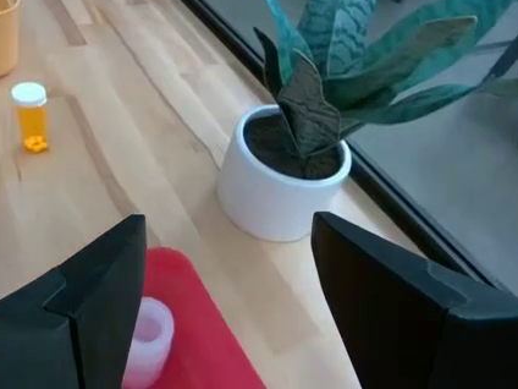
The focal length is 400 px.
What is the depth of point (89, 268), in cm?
7.3
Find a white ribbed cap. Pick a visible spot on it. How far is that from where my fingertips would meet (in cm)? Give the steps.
Where the fingertips would meet: pixel (240, 234), depth ≈ 10.9 cm
White ribbed cap: pixel (29, 97), depth ≈ 31.9 cm
Ahead = object depth - fingertip depth = 31.9 - 10.9 = 21.0 cm
Right of the fingertips ≈ -14.8 cm
Down from the fingertips ≈ -7.4 cm
Straight-line distance = sqrt(ahead^2 + right^2 + down^2) = sqrt(21.0^2 + (-14.8)^2 + (-7.4)^2) = 26.7 cm
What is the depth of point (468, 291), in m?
0.064
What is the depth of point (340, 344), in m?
0.283
